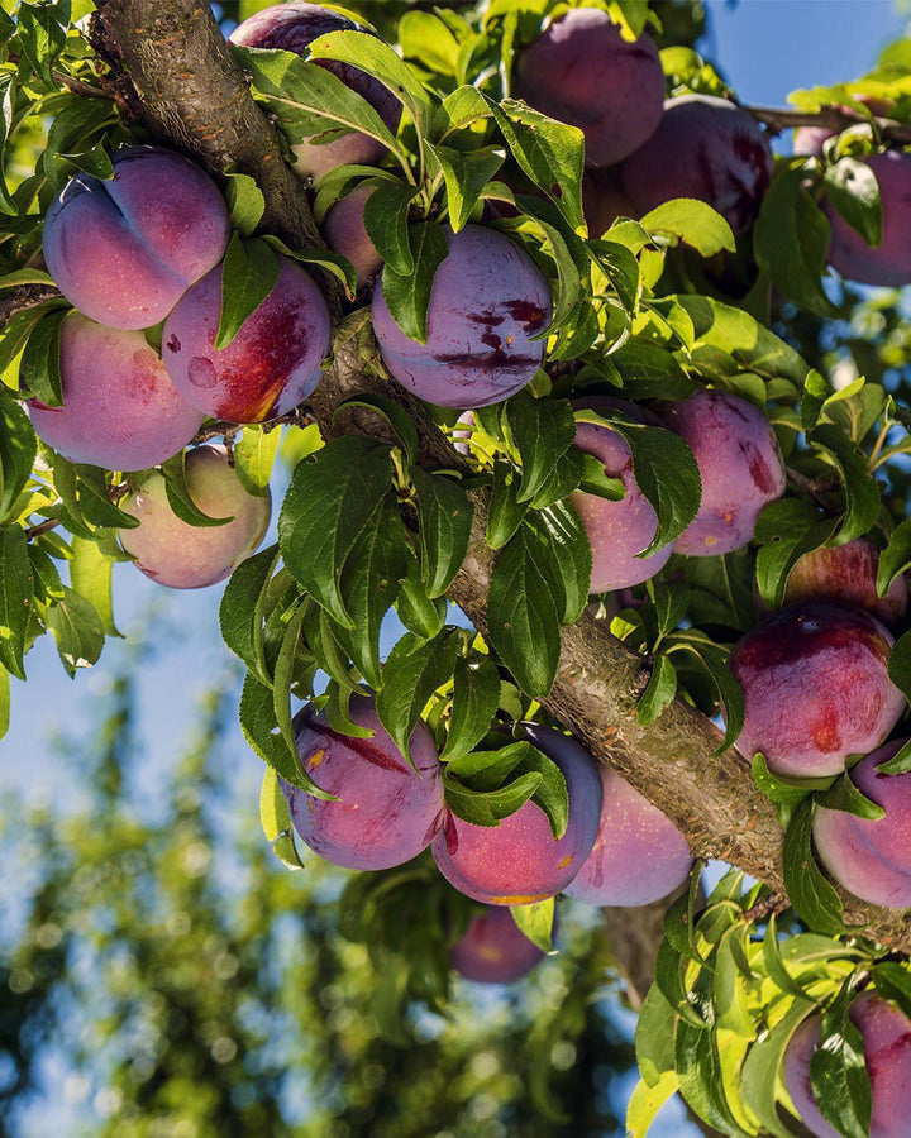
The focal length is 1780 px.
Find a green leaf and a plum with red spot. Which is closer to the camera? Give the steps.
Green leaf: pixel (332, 513), depth ≈ 49.7 cm
Plum with red spot: pixel (618, 516), depth ≈ 55.8 cm
Compare the depths: 49.7 < 55.8
Answer: green leaf
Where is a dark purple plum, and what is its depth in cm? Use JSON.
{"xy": [472, 324], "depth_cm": 50.0}
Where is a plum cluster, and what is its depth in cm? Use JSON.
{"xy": [482, 855], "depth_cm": 58.5}
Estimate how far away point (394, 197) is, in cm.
50.0
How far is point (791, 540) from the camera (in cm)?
60.7
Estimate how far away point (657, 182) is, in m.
0.78
